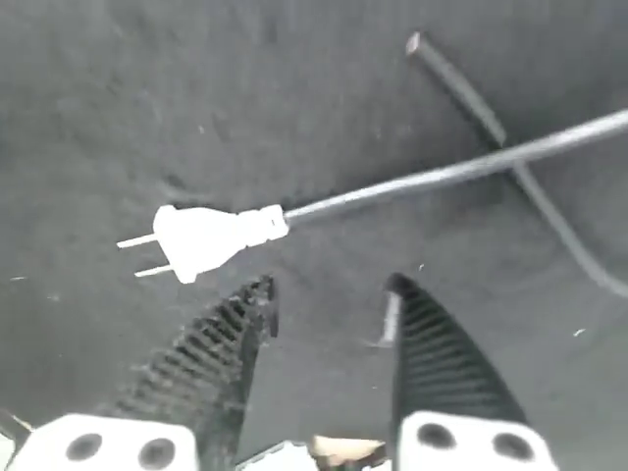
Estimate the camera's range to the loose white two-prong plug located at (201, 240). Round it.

15 cm

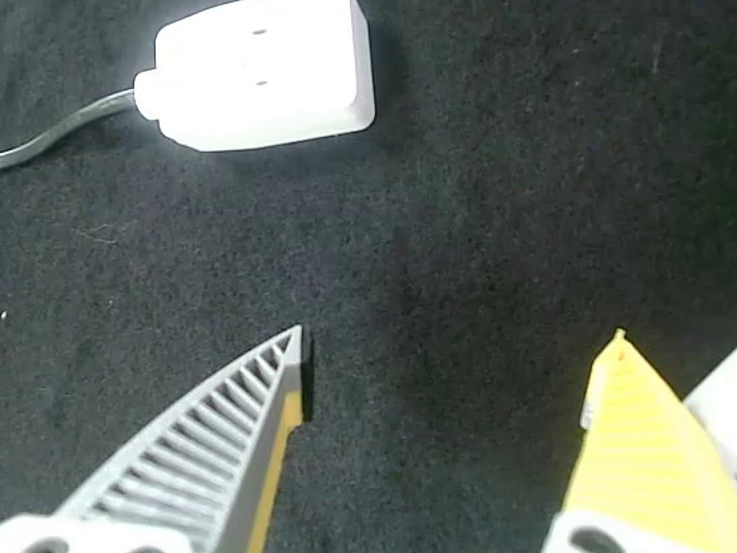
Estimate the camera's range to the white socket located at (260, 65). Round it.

11 cm

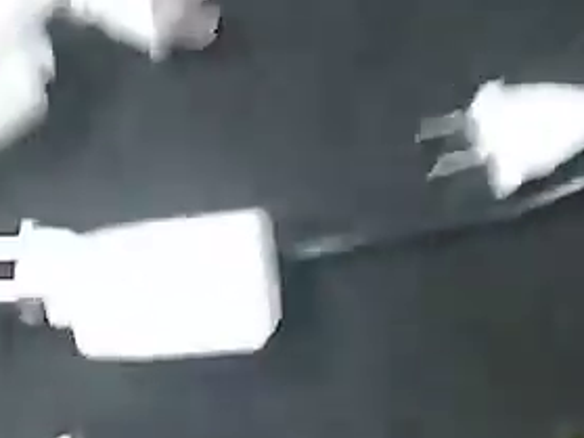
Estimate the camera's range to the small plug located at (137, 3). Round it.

26 cm

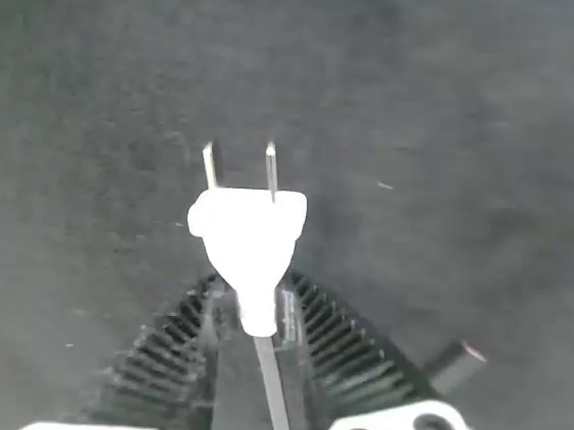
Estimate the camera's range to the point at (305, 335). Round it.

10 cm

